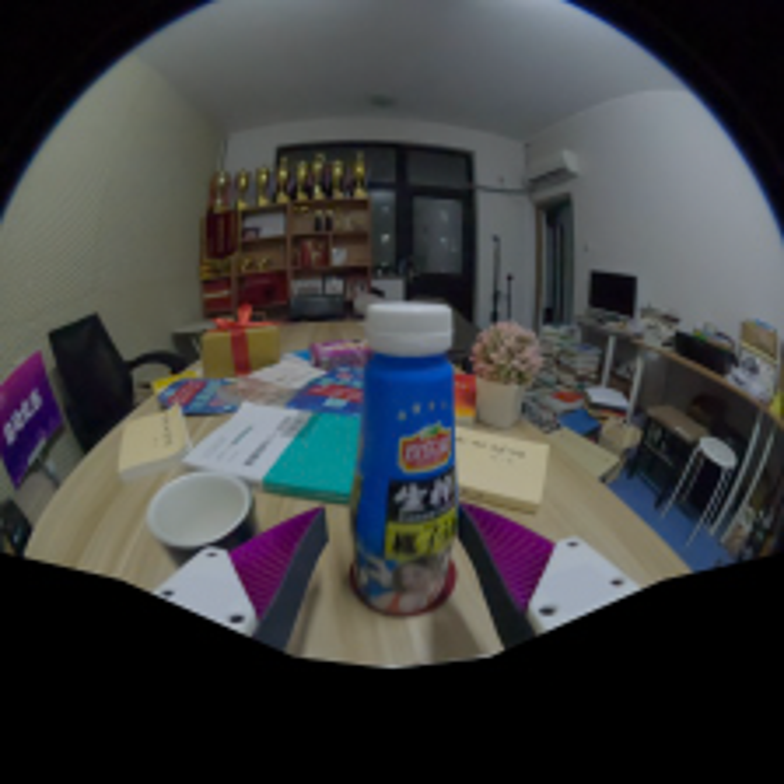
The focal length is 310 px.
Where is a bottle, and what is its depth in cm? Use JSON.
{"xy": [404, 502], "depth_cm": 13.5}
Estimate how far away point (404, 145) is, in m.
2.704
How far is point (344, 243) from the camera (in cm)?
300.8
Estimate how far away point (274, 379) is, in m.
0.638
